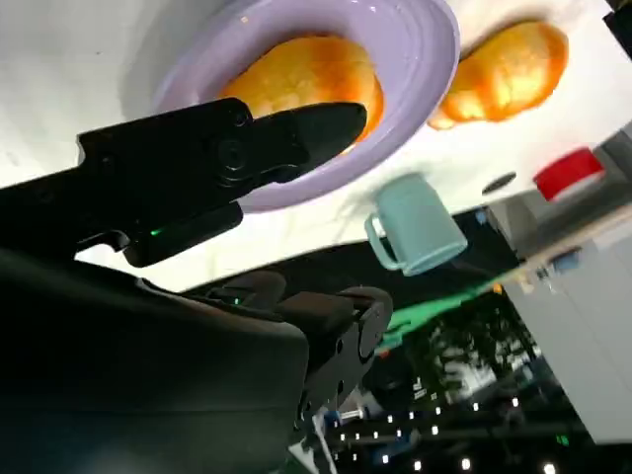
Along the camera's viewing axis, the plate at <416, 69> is 25.4 cm out.
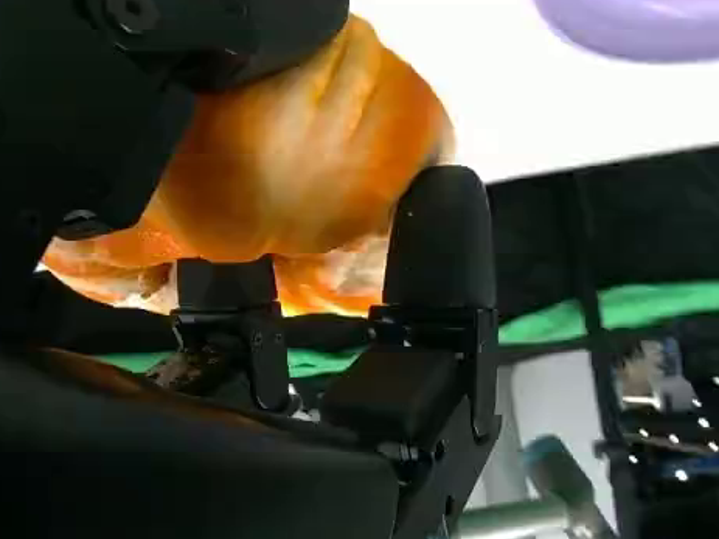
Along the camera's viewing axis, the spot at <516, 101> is 31.7 cm out.
